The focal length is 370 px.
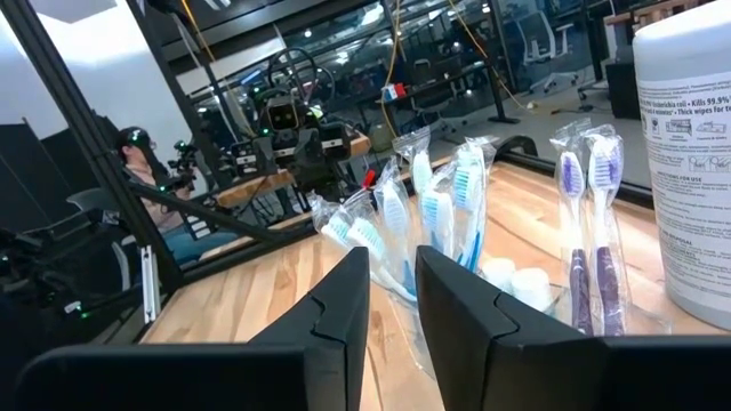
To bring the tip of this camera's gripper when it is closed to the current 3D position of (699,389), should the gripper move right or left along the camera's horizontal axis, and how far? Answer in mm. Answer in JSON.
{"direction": "right", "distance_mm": 23}

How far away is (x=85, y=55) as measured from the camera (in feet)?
9.969

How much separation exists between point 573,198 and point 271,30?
4.928m

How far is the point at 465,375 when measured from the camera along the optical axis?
0.071m

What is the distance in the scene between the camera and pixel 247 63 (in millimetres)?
4604

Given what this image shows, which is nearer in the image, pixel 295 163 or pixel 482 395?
pixel 482 395

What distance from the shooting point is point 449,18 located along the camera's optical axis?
4.421m

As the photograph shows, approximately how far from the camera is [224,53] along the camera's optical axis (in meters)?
4.563

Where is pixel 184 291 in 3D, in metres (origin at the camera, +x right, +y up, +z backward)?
(-0.359, -0.178, -0.741)

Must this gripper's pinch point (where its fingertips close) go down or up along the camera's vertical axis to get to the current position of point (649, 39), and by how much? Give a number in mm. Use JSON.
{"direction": "up", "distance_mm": 124}

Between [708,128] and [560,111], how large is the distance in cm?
424.5

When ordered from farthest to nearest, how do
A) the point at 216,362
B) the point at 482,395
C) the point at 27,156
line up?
the point at 27,156
the point at 482,395
the point at 216,362

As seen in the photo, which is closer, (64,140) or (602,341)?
(602,341)

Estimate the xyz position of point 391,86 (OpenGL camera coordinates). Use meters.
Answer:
(0.319, 1.357, -4.325)

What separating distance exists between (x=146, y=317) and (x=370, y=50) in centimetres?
436.3

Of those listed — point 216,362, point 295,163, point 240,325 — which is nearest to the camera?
point 216,362

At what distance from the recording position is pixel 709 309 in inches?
10.34

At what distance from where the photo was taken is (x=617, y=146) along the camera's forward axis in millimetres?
213

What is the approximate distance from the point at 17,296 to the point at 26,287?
23 millimetres

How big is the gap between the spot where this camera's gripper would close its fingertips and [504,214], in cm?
49.3

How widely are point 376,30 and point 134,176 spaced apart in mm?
4286

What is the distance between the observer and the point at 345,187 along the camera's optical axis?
0.772m

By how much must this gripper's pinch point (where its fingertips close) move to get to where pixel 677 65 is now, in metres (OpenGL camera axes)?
(0.177, 0.100, -0.110)

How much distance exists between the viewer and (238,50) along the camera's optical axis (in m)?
4.562

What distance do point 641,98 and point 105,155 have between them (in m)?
0.796

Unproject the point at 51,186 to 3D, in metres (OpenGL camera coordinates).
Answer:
(-2.431, 0.125, -2.867)

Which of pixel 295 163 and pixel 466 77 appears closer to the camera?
pixel 295 163
